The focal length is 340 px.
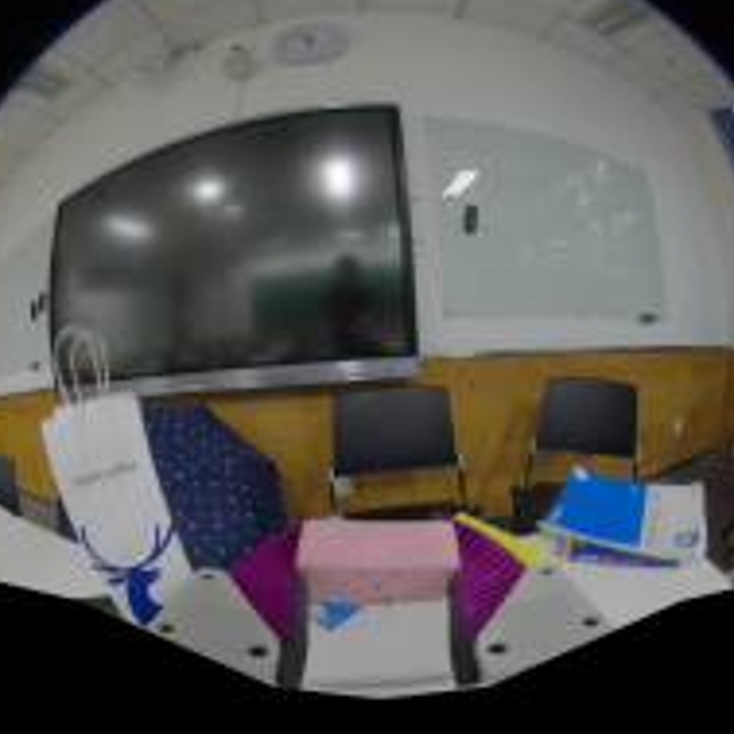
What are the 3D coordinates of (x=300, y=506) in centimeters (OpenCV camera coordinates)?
(-32.5, 66.9, 152.4)

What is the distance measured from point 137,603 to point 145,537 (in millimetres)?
103

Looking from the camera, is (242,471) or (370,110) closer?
(242,471)

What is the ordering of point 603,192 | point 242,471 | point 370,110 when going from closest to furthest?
point 242,471 → point 370,110 → point 603,192

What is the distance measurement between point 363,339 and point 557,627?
1252 millimetres

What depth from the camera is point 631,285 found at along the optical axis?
4.602 ft

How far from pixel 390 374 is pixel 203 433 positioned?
73.1 cm

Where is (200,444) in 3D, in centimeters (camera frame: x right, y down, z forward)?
(-57.4, 25.5, 104.2)

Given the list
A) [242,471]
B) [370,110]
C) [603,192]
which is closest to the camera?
[242,471]

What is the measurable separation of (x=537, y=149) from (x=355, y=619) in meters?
1.908

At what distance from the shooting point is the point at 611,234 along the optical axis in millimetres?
1353

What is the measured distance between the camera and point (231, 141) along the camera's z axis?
1.136 m

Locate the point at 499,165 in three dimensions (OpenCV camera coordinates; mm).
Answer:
(597, -955, 1287)

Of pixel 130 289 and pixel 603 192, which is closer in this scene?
pixel 130 289

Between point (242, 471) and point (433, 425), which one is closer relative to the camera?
point (242, 471)

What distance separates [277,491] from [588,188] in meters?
2.061

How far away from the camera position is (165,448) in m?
0.950

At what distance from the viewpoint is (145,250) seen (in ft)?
3.848

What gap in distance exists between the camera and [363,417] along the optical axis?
118.1 centimetres

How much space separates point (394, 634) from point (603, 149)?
2.305 m

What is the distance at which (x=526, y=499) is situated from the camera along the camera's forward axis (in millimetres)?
1157

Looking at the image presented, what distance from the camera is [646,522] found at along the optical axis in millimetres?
359

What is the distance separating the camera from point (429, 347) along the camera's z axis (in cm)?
142.8
